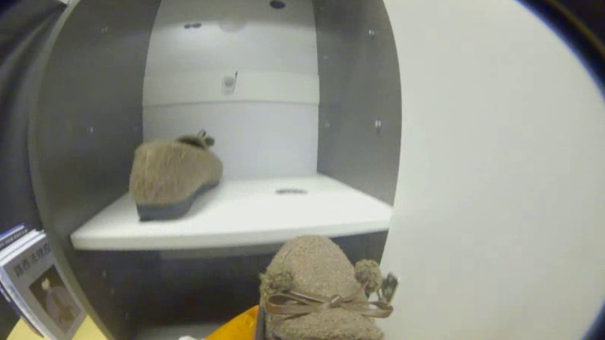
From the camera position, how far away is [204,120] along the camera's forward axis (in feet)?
1.380

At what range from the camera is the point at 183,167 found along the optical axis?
211 millimetres

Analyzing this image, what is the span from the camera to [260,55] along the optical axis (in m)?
0.437

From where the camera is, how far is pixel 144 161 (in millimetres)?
183

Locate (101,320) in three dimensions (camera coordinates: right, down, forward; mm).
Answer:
(-218, 176, 147)

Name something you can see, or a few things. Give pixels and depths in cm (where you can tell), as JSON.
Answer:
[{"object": "shoe cabinet", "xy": [89, 121], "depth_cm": 19.0}, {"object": "white shelf", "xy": [254, 222], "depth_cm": 22.0}, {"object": "fuzzy brown shoe", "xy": [322, 286]}, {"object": "open white door", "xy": [502, 181]}]

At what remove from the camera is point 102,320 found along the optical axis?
14.9 cm

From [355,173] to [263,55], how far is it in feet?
1.036

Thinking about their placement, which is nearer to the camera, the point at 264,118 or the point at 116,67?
the point at 116,67

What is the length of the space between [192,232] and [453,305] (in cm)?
25.0

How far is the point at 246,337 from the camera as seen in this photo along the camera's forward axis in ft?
0.279

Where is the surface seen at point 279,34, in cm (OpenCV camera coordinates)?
(-3.6, -33.4, 44.3)

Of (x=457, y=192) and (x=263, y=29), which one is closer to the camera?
(x=457, y=192)

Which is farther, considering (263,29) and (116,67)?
(263,29)

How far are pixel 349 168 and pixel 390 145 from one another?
111 millimetres

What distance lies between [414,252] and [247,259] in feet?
1.176

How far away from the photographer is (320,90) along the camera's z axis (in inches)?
18.83

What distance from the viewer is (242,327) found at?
3.70 inches
